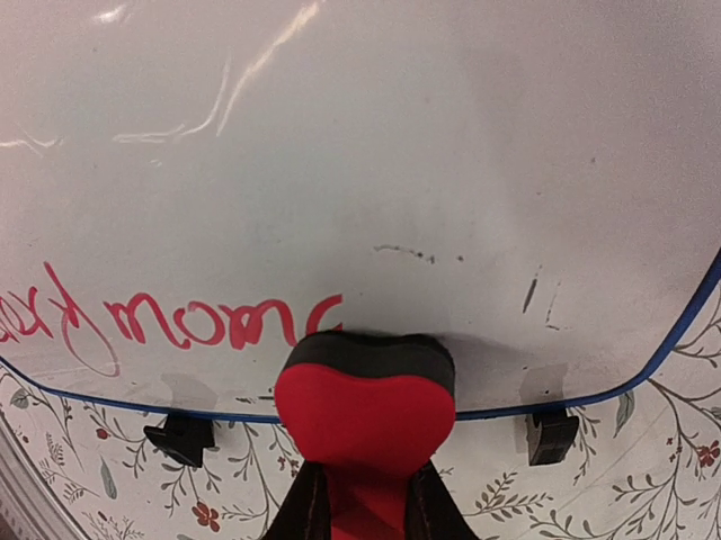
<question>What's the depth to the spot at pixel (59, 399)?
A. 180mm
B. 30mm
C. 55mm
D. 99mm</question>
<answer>A. 180mm</answer>
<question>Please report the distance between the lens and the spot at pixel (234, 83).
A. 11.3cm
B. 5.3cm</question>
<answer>B. 5.3cm</answer>
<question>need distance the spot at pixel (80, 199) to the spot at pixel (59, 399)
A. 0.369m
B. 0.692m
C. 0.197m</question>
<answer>C. 0.197m</answer>
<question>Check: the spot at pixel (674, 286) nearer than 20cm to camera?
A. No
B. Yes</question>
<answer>B. Yes</answer>
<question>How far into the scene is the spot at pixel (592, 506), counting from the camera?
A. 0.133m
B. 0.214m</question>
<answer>A. 0.133m</answer>
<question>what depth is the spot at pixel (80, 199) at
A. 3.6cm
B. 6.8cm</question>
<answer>B. 6.8cm</answer>
